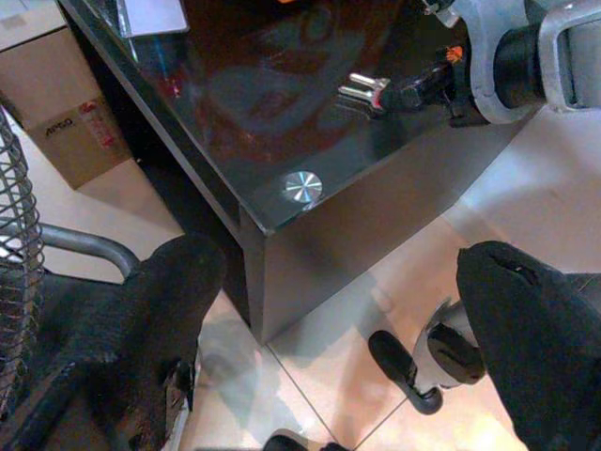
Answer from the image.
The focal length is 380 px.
which is nearer, the surface at (474, 80) or the surface at (581, 95)
Format: JSON Answer: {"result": "surface at (581, 95)"}
In this picture, how far from the camera is the surface at (124, 38)? Give it in centimeters. Format: JSON Answer: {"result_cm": 36.5}
How do the surface at (374, 355) and the surface at (467, 66) compare, which is closer to the camera? Format: JSON Answer: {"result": "surface at (467, 66)"}
Find the depth of the surface at (70, 131). Give it in centimeters. Format: JSON Answer: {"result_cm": 76.8}
The surface at (285, 381) closer than 200 cm to the lens? Format: JSON Answer: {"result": true}
